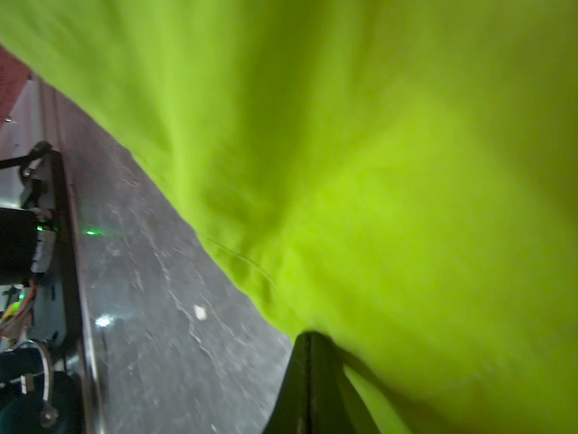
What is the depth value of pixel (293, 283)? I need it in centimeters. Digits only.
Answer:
10.1
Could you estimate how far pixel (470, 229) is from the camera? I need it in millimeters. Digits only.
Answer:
72
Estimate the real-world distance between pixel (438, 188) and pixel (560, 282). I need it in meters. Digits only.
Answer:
0.041
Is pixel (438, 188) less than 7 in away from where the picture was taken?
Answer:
yep
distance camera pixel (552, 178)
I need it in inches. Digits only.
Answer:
2.5
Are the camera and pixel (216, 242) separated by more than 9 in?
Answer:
nope
